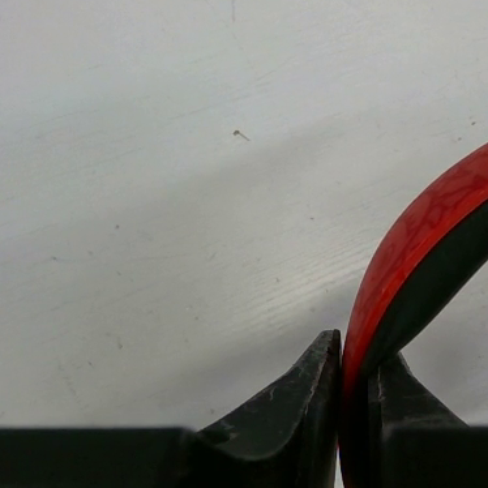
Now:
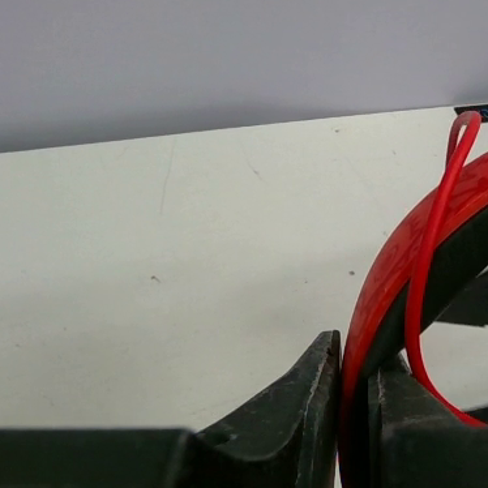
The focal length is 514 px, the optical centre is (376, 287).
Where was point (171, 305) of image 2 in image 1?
[270, 178]
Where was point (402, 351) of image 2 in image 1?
on the gripper
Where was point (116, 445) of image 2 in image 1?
on the gripper
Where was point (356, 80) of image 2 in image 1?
out of view
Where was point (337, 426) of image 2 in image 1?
on the gripper
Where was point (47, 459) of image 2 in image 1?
on the gripper
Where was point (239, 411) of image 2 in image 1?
on the gripper
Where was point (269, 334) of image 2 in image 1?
hidden
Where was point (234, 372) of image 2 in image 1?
hidden
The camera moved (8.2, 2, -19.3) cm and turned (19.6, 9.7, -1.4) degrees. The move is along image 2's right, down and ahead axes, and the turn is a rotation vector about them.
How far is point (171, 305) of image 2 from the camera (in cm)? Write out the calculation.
Match in image 1: (270, 178)
Lens distortion: small
Without the rotation = (270, 178) rotated by (-19.6, -9.7, 1.4) degrees = (177, 351)
Parallax in y = 351 - 305 = 46 px
Pixels from centre = 351 - 287 = 64 px
Depth = (focal length * move down - pixels from centre * move ahead) / parallax = (514 * 2 - 64 * (-19.3)) / 46 = (1028 - (-1235.2)) / 46 = 2263.2 / 46 = 49.2 cm
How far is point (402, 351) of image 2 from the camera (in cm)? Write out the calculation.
Match in image 1: it moves with the camera, so can't triangulate
Estimated depth ≈ 11.3 cm
